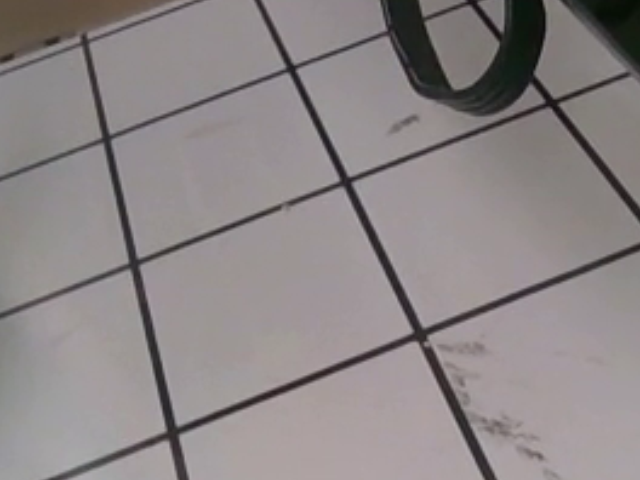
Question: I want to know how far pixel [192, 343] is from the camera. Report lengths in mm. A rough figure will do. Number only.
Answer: 389

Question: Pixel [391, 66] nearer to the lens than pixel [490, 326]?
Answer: No

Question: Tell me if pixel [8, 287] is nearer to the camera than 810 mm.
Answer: Yes

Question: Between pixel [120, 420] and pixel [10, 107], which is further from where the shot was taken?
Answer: pixel [10, 107]

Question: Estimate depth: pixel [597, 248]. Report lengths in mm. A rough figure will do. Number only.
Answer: 369

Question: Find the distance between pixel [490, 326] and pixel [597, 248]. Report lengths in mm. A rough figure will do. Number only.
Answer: 55

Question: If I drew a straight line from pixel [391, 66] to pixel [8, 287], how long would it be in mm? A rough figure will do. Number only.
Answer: 210

